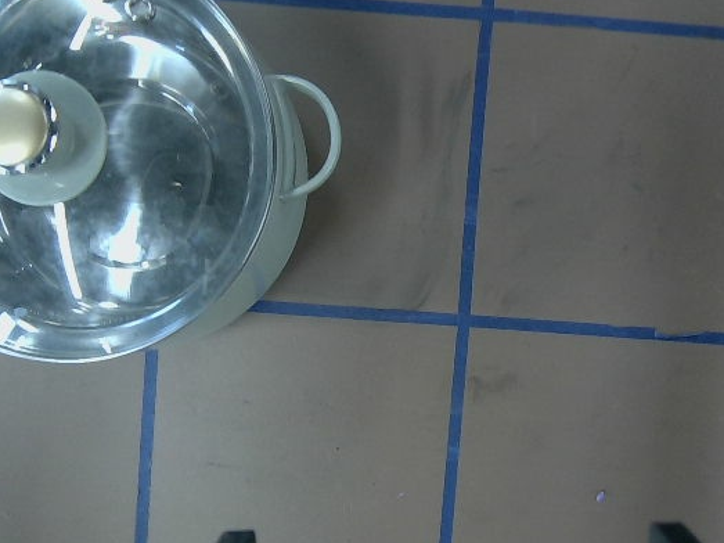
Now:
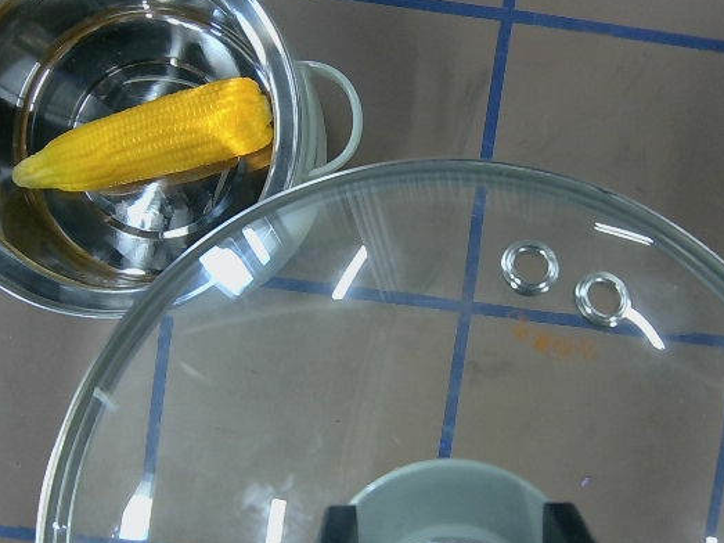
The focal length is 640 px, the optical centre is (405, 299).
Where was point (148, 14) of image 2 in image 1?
[109, 35]
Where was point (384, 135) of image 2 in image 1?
[366, 146]
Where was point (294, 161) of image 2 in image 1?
[270, 182]
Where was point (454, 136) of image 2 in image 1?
[440, 143]
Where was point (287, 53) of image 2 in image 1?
[256, 69]
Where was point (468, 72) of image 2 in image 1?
[450, 76]
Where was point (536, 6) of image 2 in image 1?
[516, 2]
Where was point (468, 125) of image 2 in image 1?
[454, 131]
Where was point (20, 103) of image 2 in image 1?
out of view
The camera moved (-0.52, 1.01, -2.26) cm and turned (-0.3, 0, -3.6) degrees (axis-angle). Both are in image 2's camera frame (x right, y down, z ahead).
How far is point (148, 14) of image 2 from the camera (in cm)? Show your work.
Match in image 1: (109, 35)
Lens distortion: small
Without the rotation = (109, 35) rotated by (0.3, 0, 3.6) degrees = (126, 13)
Disparity in x = 126 − 148 = -22 px
Pixels from centre = 126 − 405 = -279 px
Depth = (focal length × move right − pixels from centre × move ahead) ÷ disparity = (640 × (-0.52) − (-279) × (-2.26)) ÷ (-22) = (-332.8 − 630.54) ÷ (-22) = -963.34 ÷ (-22) = 43.8 cm
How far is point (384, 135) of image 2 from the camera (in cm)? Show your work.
Match in image 1: (366, 146)
Lens distortion: small
Without the rotation = (366, 146) rotated by (0.3, 0, 3.6) degrees = (376, 140)
Disparity in x = 376 − 384 = -8 px, too small to triangulate
Estimated depth ≈ 51.9 cm
